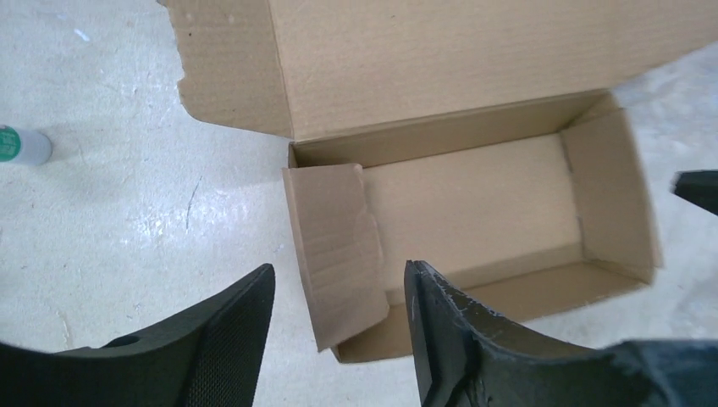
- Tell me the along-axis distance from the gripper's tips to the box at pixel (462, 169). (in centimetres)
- 9.5 cm
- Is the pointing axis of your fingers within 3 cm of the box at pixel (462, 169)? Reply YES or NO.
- NO
